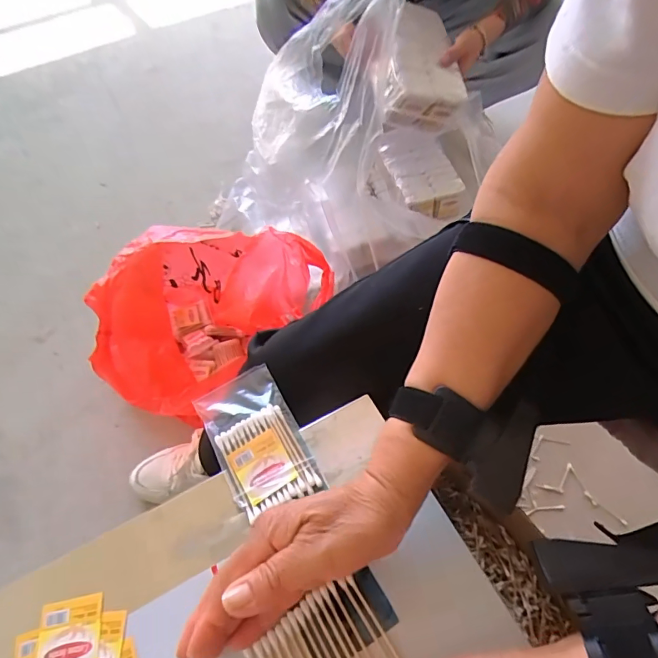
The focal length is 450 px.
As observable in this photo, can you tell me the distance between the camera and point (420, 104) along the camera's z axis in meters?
0.663

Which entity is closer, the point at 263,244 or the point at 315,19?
the point at 315,19

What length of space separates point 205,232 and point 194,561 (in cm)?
55.6

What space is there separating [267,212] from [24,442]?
637mm

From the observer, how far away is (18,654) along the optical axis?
11.22 inches

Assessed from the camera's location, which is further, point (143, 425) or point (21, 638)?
point (143, 425)

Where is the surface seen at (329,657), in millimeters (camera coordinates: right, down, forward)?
(0, 205, 280)

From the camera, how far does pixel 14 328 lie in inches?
37.67

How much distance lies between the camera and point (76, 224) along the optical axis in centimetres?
110.6

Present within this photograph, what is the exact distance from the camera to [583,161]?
0.761 ft

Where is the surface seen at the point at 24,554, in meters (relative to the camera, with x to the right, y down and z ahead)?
(-0.501, 0.371, 0.736)

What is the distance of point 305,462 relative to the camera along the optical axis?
0.339 metres

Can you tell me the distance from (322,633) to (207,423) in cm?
16.8

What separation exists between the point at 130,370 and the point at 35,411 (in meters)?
0.322

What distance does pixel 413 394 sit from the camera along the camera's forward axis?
0.277 metres

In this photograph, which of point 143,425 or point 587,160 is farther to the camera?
point 143,425

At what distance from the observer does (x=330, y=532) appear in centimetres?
24.6

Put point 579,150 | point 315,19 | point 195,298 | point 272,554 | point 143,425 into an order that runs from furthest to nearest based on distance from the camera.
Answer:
1. point 195,298
2. point 143,425
3. point 315,19
4. point 272,554
5. point 579,150

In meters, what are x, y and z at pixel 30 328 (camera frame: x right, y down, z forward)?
(-0.641, -0.001, 0.959)

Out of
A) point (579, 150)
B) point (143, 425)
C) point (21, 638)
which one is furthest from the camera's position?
point (143, 425)

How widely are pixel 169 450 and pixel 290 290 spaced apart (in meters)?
0.349

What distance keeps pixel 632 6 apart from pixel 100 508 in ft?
2.948

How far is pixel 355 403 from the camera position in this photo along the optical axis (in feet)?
1.201
